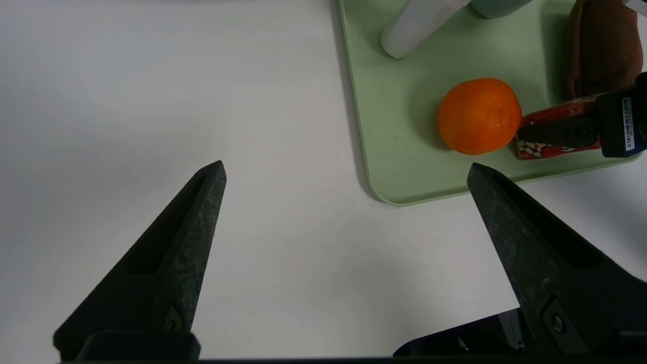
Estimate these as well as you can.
Prompt: Not the pixel distance, the real one: how far is the spot at [187, 200] from the spot at [329, 337]? A rough figure will do. Don't use digits.
Response: Eleven inches

Prompt: Which one is closer up, the spot at [217, 177] or the spot at [324, 160]?
Response: The spot at [217, 177]

Prompt: How far does the spot at [49, 52] sit from the spot at [217, 177]? A rough figure will do. Don't use digits.
Response: Eleven inches

Prompt: Give me the difference in range between the spot at [49, 52] and the spot at [187, 200], the first being farther. A rough figure will do. Don't use digits.
Response: Seven inches

Prompt: How far from the camera would you say the spot at [590, 41] is? A rough figure will do. Don't use digits.
Response: Fourteen inches

Prompt: how far is it the spot at [424, 14] to the spot at [590, 41]
A rough figure will do. Don't use digits.
Response: Nine inches

Prompt: How far away does the spot at [329, 337] sit from the point where this was shot? A rough figure will do. Don't use digits.
Response: Twelve inches

